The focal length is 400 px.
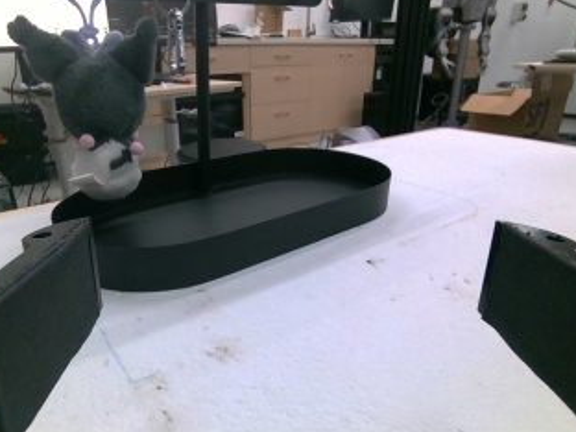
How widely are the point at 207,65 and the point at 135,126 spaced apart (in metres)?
0.098

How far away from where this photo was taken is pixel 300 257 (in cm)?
27.9

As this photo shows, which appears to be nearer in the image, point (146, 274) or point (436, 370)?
point (436, 370)

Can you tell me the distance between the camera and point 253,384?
0.566 ft

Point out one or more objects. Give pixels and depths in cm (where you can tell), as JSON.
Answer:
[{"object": "black oval tray", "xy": [301, 202]}, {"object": "black stand", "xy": [202, 84], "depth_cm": 34.6}, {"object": "dark grey plush toy", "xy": [100, 104], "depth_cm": 26.2}]

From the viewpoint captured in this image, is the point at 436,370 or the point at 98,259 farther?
the point at 98,259

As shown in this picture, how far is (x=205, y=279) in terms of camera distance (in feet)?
0.803

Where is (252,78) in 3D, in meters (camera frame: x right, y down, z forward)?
(-0.259, -0.970, 2.807)

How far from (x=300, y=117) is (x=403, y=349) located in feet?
10.246

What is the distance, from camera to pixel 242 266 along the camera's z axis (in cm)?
26.1

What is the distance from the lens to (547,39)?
393.6cm

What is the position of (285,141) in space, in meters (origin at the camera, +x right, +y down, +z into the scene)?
(-0.030, -0.592, 3.191)

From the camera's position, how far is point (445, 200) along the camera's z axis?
0.391 m

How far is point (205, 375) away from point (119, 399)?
3.7 centimetres

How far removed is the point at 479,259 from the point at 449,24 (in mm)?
3589

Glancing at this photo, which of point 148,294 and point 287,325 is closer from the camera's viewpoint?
point 287,325

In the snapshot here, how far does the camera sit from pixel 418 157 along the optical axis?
0.534 m

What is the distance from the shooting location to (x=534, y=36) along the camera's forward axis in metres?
3.980
